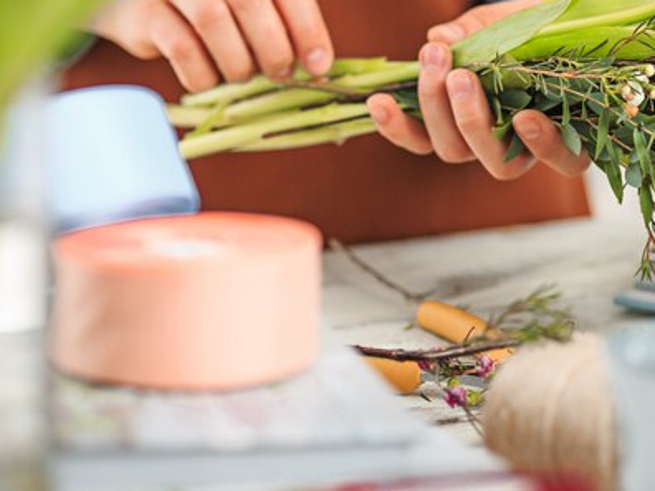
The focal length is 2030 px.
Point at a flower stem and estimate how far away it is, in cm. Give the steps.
Pixel: (267, 129)
Opposite edges: (181, 149), (366, 106)
Size in pixels = sqrt((366 - 181)^2 + (149 - 106)^2) = 190 px
True size ≈ 11.0 cm
Distance = focal length * true size / size in pixels = 2030 * 11.0 / 190 = 117.5 cm
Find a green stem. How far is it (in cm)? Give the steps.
Pixel: (272, 85)
Opposite edges: (181, 103), (409, 63)
Size in pixels = sqrt((409 - 181)^2 + (103 - 63)^2) = 231 px
True size ≈ 13.3 cm
Distance = focal length * true size / size in pixels = 2030 * 13.3 / 231 = 116.9 cm
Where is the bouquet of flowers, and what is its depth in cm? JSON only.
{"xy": [640, 103], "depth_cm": 96.0}
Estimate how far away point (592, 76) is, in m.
0.98
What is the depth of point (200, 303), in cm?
76.2
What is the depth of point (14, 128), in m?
0.71
